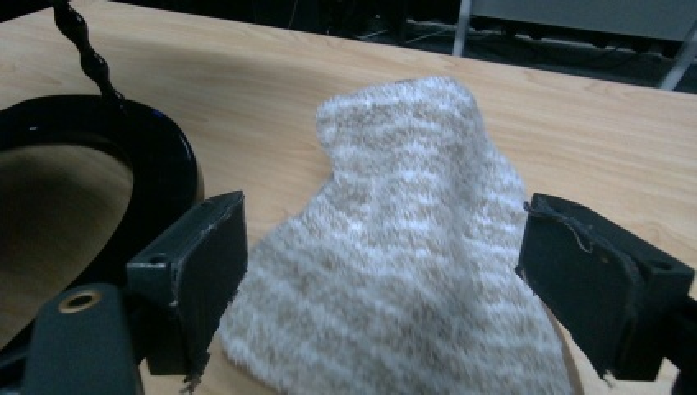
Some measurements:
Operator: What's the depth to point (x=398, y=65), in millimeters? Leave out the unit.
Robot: 348
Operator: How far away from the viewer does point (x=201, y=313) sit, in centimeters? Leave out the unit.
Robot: 7.2
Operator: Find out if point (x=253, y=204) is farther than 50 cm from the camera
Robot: no
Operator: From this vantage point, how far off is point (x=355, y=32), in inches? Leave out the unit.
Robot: 73.0
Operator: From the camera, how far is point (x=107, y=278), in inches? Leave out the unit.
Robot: 6.7
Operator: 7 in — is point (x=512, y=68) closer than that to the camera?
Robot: no
